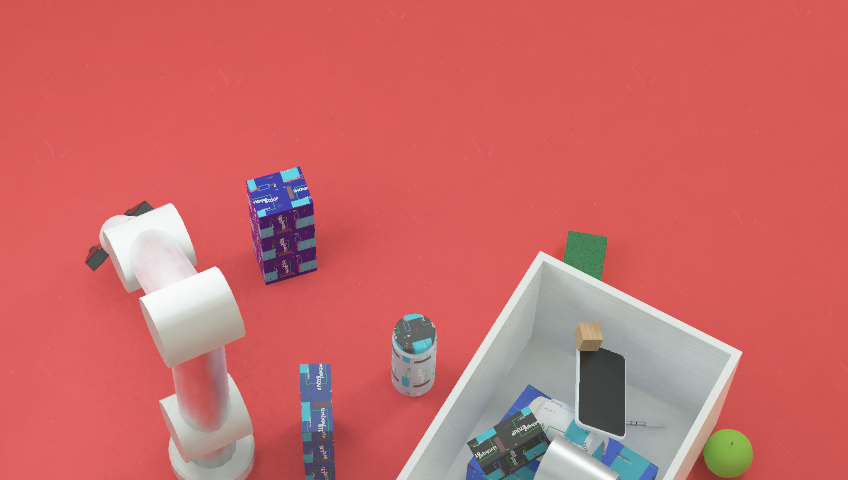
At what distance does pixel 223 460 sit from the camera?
2585mm

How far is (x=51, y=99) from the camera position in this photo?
2.934m

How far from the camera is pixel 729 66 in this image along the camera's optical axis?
2.994 meters

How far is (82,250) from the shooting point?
280.1cm

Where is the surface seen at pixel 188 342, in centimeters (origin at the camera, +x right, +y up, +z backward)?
(-27.3, -11.9, -221.1)

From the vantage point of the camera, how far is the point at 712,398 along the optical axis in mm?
2459

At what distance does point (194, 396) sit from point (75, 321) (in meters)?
0.427

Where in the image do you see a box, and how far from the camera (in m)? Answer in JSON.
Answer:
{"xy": [317, 421], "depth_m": 2.481}

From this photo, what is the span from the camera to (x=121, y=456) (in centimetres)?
263.8

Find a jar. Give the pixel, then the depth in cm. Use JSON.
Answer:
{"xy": [414, 355], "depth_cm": 258.4}

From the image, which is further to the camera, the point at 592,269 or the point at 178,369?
the point at 592,269

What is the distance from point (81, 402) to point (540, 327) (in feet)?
2.149

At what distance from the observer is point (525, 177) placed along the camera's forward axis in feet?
9.456

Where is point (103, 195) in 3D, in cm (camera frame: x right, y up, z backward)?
(-47.8, 6.6, -285.0)

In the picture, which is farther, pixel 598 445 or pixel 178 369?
pixel 598 445

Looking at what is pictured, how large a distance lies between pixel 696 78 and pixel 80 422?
108.5 centimetres

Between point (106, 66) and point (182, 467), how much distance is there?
2.324 ft

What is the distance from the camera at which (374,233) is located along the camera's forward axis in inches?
111.30
